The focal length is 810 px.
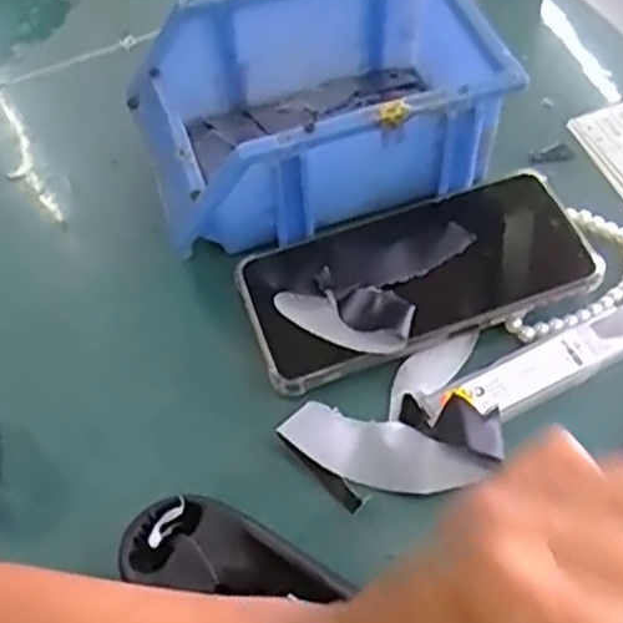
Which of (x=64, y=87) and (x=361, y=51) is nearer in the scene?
(x=361, y=51)

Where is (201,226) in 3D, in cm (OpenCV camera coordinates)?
(-5.2, -4.0, 38.6)

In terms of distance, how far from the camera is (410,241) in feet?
1.312

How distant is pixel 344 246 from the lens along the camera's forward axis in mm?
398

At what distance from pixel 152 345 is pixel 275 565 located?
15.2 centimetres

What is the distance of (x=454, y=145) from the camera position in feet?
1.294

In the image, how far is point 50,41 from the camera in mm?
539

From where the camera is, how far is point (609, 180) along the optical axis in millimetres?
441

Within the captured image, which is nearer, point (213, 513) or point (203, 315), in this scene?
point (213, 513)

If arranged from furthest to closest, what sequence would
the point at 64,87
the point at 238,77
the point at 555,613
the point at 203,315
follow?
the point at 64,87, the point at 238,77, the point at 203,315, the point at 555,613

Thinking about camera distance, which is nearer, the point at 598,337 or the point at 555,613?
the point at 555,613

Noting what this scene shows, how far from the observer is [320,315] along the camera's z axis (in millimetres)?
379

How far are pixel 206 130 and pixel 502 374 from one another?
22.7 cm

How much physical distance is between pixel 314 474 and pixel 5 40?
1.202ft

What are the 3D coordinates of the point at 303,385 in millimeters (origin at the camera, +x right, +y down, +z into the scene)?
(-4, 34, 367)

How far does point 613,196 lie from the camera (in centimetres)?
43.3

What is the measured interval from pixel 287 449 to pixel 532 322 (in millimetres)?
133

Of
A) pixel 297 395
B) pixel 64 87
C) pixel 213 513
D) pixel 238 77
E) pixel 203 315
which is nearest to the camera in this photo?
pixel 213 513

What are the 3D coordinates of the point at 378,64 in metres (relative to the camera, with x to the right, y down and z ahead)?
(0.040, -0.150, 0.490)

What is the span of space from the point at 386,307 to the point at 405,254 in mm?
36

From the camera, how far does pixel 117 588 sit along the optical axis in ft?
0.813

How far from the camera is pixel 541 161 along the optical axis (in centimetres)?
44.8

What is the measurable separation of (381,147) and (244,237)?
0.270 ft
